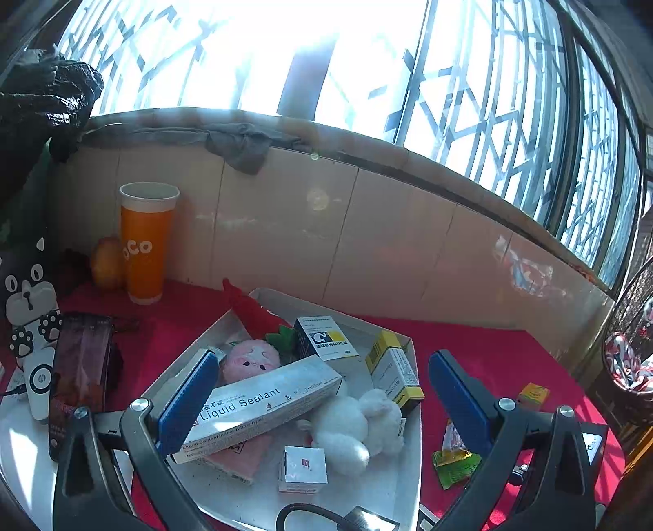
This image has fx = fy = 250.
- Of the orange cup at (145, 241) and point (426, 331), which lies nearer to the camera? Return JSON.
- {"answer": "orange cup at (145, 241)"}
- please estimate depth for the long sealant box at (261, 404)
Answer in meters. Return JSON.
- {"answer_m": 0.183}
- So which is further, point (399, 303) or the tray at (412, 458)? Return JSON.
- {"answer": "point (399, 303)"}
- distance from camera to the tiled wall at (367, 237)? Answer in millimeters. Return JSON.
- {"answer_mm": 403}
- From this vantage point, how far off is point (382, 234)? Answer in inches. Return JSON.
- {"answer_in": 15.9}
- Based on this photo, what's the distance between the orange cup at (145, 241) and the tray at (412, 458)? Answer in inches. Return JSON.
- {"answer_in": 15.3}
